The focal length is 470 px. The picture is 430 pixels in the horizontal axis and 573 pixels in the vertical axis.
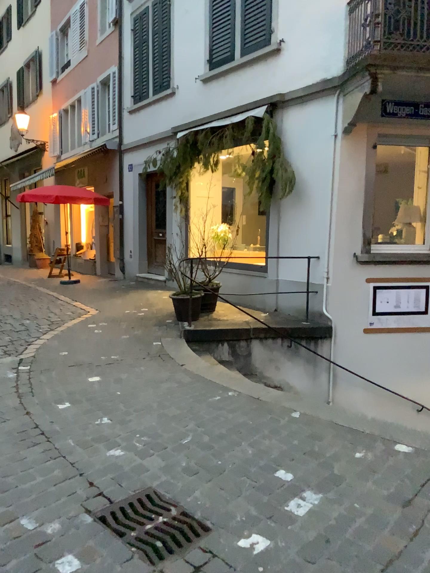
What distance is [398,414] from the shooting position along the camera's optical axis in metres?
3.32

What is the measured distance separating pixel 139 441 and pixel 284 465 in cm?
94

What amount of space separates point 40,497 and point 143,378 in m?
1.81

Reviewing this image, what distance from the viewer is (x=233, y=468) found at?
273cm

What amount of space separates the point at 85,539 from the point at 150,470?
2.06ft

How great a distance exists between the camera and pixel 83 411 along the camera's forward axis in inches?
136

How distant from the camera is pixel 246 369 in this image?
4473 millimetres

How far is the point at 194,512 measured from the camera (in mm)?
2357

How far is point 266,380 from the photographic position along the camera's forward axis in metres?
4.18

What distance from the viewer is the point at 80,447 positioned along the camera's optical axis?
2938 mm

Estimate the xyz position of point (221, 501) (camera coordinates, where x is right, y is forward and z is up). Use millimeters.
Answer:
(39, 2438, -1138)

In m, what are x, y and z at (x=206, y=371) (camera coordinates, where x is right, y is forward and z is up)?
(-0.07, 4.42, -0.85)

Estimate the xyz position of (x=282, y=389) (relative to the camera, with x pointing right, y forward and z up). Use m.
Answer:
(0.57, 3.94, -0.91)

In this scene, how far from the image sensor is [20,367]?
445 centimetres

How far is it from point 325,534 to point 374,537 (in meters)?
0.22

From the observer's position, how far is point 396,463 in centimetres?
273
